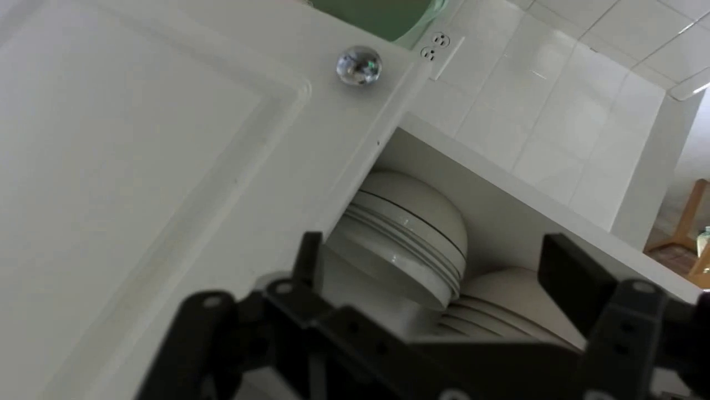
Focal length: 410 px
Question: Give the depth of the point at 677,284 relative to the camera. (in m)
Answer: Its depth is about 0.370 m.

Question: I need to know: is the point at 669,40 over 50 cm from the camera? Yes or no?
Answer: yes

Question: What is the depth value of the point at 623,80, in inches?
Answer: Roughly 30.7 in from the viewpoint.

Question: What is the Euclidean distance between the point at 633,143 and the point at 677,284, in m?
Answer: It comes to 0.468 m.

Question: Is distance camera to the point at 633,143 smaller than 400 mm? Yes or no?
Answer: no

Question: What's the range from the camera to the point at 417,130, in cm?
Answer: Approximately 40.1 cm.

